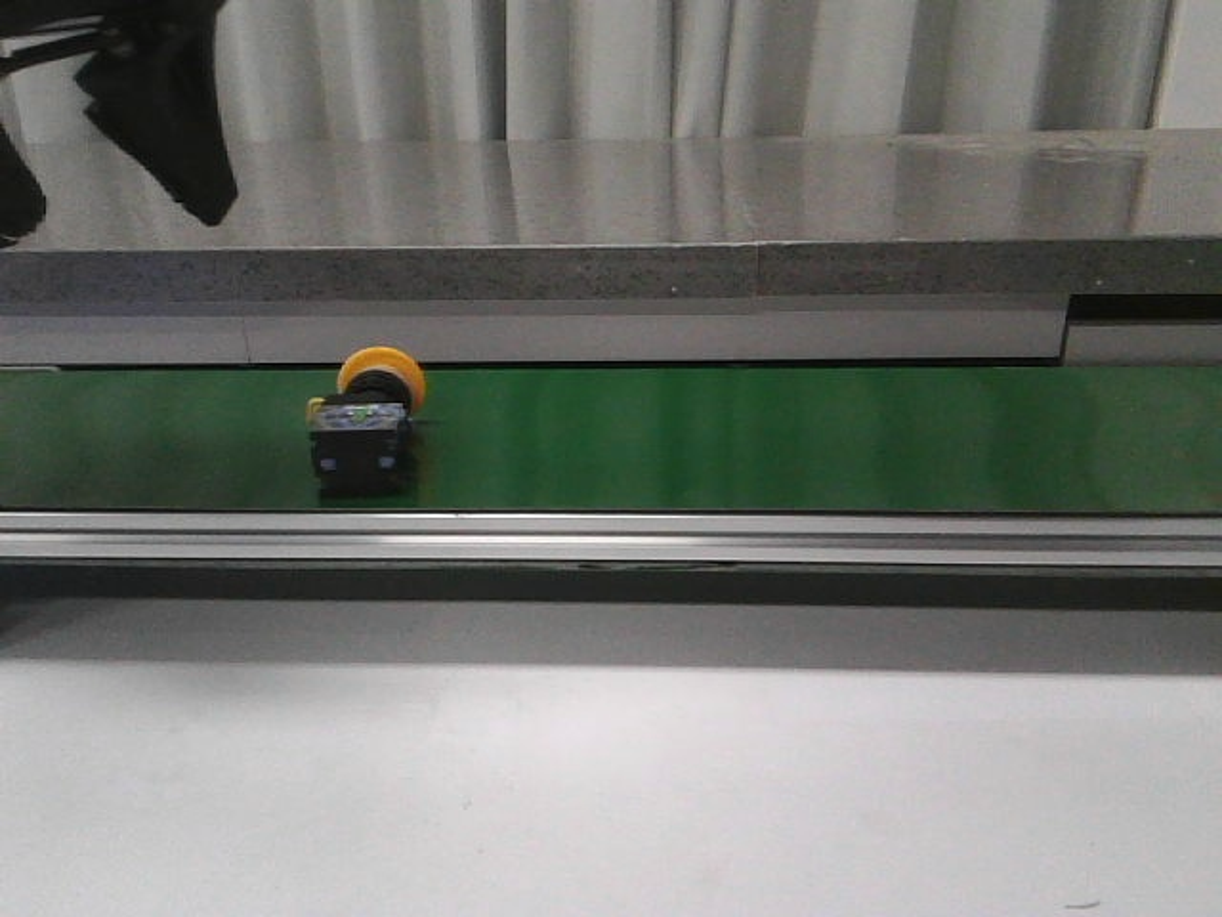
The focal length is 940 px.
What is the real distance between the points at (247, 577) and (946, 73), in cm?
116.2
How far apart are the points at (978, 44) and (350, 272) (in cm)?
94.9
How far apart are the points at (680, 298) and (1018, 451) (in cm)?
32.6
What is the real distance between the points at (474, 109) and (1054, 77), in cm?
77.5
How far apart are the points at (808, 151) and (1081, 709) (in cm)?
104.8
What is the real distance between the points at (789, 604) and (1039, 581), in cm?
11.6
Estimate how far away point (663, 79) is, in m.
1.204
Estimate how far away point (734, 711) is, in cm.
35.2
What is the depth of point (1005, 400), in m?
0.439
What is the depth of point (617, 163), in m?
1.228
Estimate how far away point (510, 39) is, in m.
1.183
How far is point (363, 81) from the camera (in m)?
1.221
